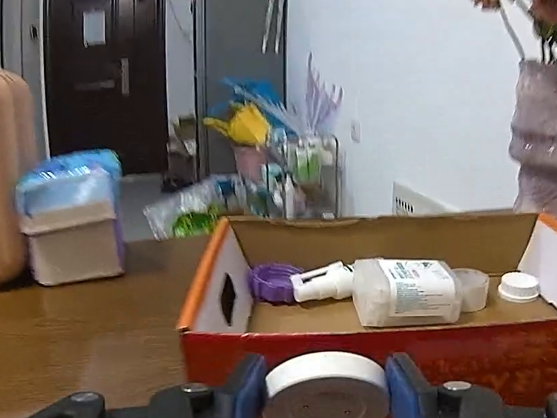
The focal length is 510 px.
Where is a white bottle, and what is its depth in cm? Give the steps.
Location: (401, 291)
Endpoints: (351, 293), (459, 293)
Size in pixels = 459 - 351 = 108 px
Physical size ≈ 8.9 cm
Depth = focal length * physical size / size in pixels = 510 * 8.9 / 108 = 42.0 cm
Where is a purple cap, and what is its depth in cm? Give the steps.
Location: (271, 280)
Endpoints: (248, 277), (293, 287)
Size in pixels = sqrt((293 - 248)^2 + (287 - 277)^2) = 46 px
Physical size ≈ 4.3 cm
Depth = focal length * physical size / size in pixels = 510 * 4.3 / 46 = 47.7 cm
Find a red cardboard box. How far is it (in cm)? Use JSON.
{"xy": [465, 355], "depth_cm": 28.3}
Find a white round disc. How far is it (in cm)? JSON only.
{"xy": [326, 394], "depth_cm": 13.5}
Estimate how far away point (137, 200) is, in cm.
381.5
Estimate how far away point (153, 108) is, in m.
4.419
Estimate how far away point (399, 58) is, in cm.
155.9
